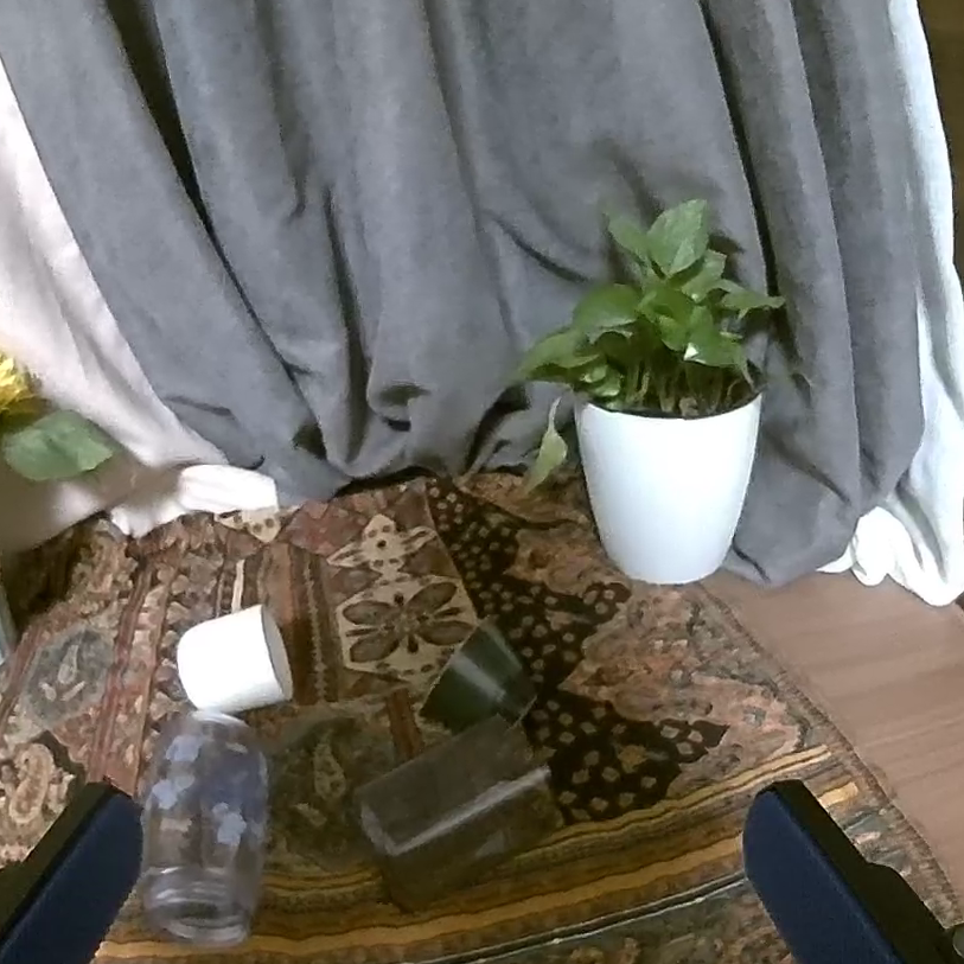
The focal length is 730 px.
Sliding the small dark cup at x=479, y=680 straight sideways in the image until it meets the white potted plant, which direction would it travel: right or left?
right
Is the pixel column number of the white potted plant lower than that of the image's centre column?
no
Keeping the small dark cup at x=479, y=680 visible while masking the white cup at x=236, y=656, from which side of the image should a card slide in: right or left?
left
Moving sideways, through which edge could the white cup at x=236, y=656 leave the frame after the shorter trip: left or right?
left
